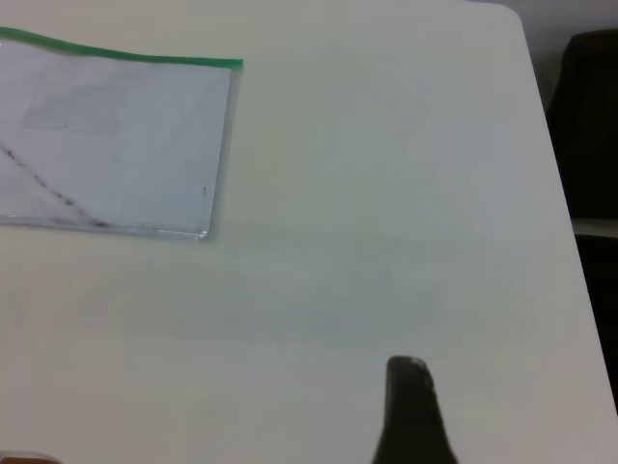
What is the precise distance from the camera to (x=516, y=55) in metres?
0.706

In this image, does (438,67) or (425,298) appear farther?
(438,67)

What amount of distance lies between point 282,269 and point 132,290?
0.131m

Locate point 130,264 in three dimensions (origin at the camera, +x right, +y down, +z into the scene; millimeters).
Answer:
(-153, 24, 522)

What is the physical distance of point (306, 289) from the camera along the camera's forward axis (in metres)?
0.522

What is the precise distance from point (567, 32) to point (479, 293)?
1.667 ft

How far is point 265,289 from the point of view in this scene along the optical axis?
519mm

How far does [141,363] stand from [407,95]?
1.321 ft

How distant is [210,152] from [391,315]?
0.245 m

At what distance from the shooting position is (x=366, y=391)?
47.7 centimetres

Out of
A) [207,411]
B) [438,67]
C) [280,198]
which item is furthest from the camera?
[438,67]

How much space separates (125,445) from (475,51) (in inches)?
22.42

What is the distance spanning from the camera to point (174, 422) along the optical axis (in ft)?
1.488

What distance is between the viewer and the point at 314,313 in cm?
51.0

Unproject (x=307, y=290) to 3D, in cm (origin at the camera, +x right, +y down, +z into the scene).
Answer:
(0.3, 4.8, 52.1)

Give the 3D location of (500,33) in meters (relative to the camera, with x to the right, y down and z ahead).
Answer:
(0.241, -0.249, 0.725)

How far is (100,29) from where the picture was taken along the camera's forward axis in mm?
679

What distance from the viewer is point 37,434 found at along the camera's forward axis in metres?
0.443

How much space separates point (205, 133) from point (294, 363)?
0.261 metres

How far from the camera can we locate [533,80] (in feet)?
2.246

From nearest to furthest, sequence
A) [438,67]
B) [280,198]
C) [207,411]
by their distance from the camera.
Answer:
[207,411] < [280,198] < [438,67]

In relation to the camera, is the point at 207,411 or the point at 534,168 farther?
the point at 534,168
